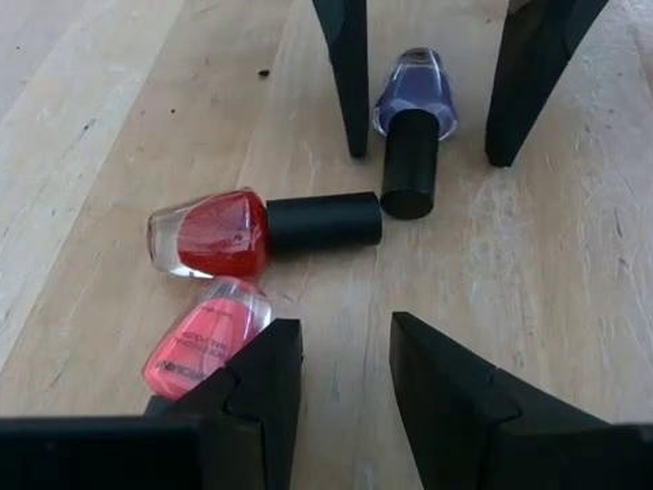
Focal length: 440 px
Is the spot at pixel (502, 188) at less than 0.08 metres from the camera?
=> No
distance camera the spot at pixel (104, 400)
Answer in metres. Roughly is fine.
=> Around 0.11 metres
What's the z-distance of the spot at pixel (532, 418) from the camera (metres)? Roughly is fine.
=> Around 0.06 metres
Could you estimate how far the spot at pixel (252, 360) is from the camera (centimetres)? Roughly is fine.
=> Around 8 centimetres
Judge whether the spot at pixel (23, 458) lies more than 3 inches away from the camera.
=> No
